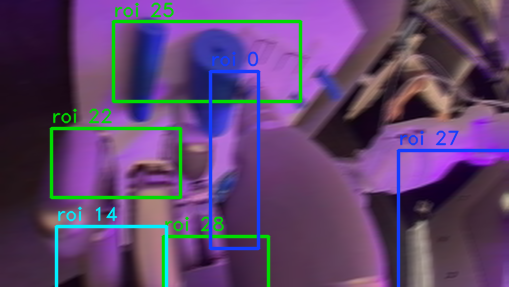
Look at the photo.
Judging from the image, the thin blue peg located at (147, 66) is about 5.0 centimetres long.
